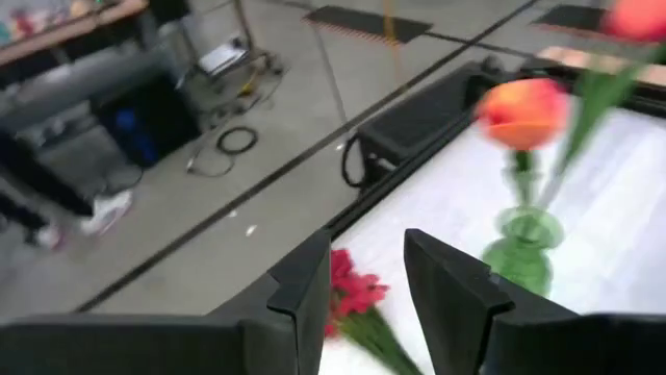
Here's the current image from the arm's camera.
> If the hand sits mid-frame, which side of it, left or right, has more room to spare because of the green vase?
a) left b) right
a) left
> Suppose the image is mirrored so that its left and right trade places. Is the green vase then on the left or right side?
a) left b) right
a) left
